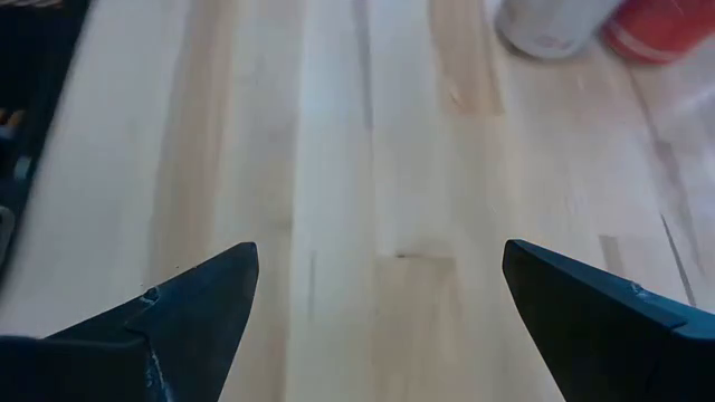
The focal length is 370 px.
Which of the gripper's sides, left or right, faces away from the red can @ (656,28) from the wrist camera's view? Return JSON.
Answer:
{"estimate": "left"}
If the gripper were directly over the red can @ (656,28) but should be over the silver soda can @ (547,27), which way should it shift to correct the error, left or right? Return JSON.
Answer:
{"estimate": "left"}
